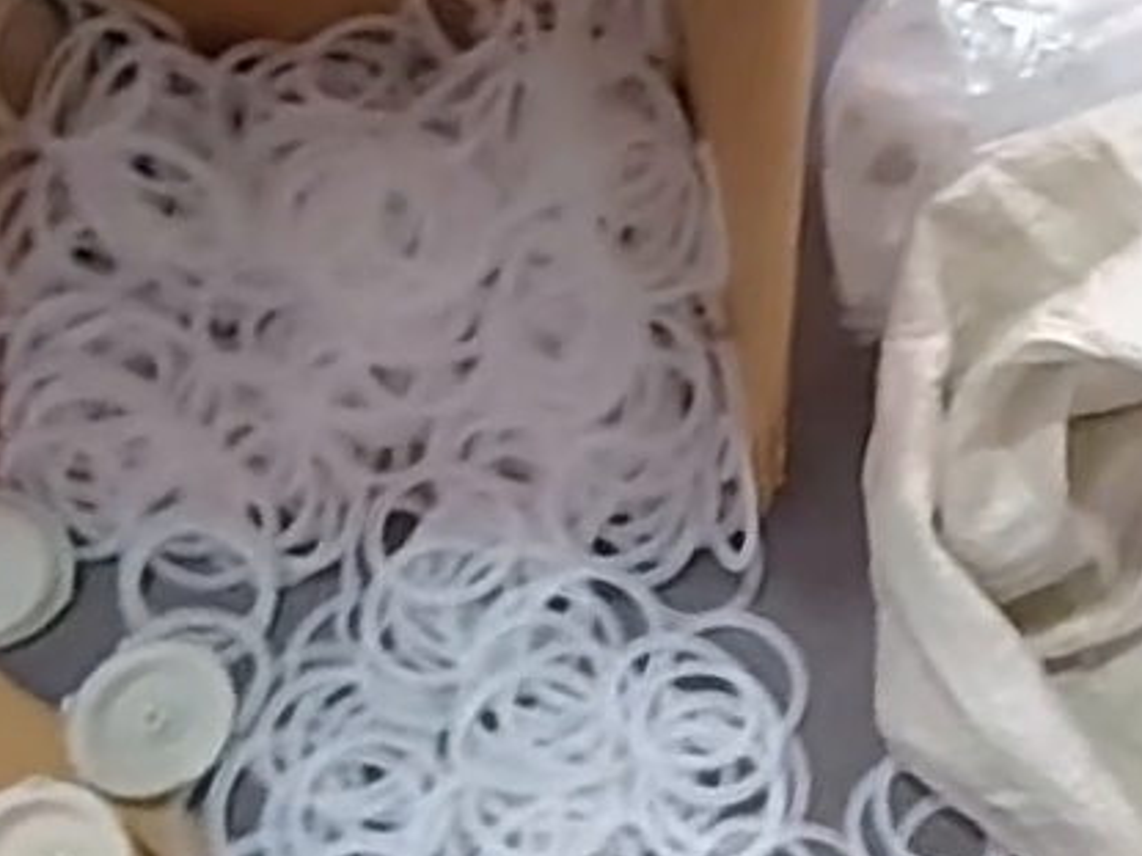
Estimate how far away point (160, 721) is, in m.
0.576
